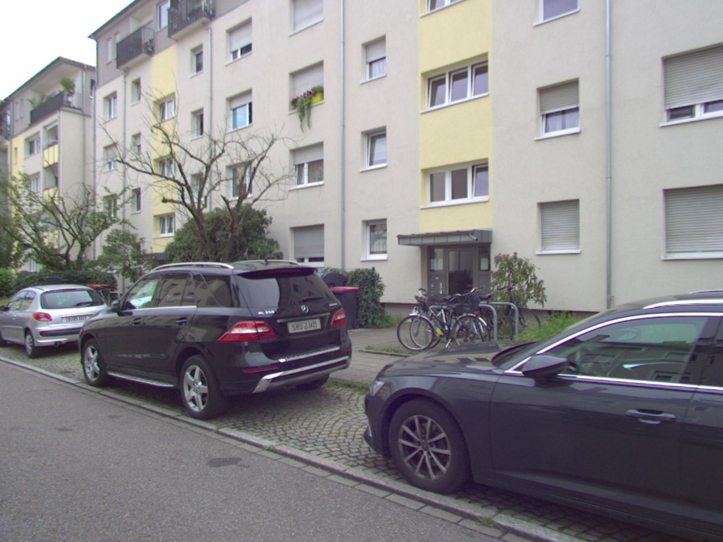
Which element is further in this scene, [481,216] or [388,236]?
[388,236]

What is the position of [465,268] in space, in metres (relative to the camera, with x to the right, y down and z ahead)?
(3.38, -0.07, 16.91)

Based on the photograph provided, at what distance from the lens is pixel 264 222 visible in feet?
58.9

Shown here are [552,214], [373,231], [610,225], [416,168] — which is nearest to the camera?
[610,225]

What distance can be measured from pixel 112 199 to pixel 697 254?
23674mm

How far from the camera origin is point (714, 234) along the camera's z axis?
415 inches

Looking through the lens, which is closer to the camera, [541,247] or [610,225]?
[610,225]

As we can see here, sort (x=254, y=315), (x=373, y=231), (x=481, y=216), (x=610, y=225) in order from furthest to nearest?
(x=373, y=231)
(x=481, y=216)
(x=610, y=225)
(x=254, y=315)

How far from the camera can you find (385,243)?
1571 centimetres

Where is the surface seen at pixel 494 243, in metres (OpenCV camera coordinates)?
(3.43, -0.69, 13.42)

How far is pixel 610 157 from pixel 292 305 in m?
8.95

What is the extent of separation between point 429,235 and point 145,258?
1287cm

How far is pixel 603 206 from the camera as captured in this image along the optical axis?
11.7 m

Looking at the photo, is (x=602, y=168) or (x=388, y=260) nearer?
(x=602, y=168)

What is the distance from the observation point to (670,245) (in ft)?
36.4

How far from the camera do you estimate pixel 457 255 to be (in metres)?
16.6

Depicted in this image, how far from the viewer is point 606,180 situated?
11.7m

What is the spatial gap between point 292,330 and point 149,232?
21.9 metres

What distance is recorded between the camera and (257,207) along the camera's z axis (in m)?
19.7

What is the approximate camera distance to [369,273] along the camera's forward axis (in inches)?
529

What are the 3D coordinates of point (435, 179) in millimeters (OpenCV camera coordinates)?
(2241, -2697, 15702)

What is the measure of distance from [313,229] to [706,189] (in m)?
11.5

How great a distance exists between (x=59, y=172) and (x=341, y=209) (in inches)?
996
